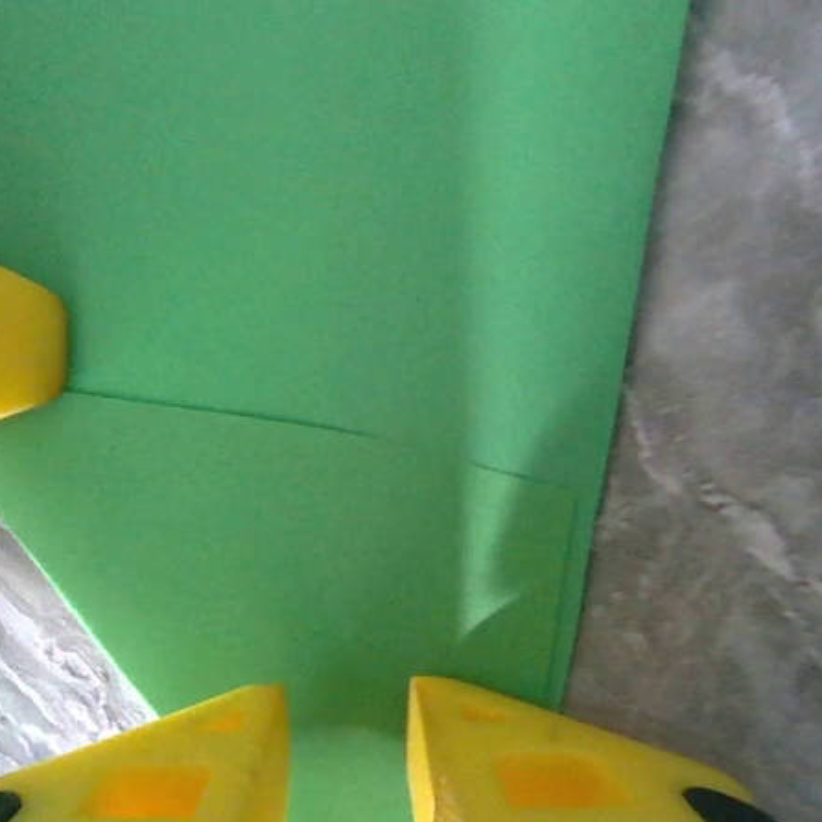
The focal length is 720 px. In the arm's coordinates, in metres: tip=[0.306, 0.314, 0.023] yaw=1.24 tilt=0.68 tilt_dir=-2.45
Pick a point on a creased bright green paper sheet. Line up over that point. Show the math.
Creased bright green paper sheet: pixel (340, 225)
Going straight down, the gripper lands at: (365, 706)
Gap right in the image ≈ 0.000 m
Gap up in the image ≈ 0.062 m
Image right, in the arm's axes = (cos(yaw), sin(yaw)) = (cos(1.24), sin(1.24)) = (0.325, 0.946)
Image up, in the arm's axes = (-sin(yaw), cos(yaw)) = (-0.946, 0.325)
Move = gap right × image right + gap up × image up = 0.000 × (0.325, 0.946) + 0.062 × (-0.946, 0.325) = (-0.059, 0.020) m
Target = tip + move = (0.306, 0.314) + (-0.059, 0.020) = (0.247, 0.334) m
Distance to move = √((-0.059)² + 0.020²) = 0.062 m
Lined up to begin with (within 0.02 m)? 0.062 ≥ 0.02, so no
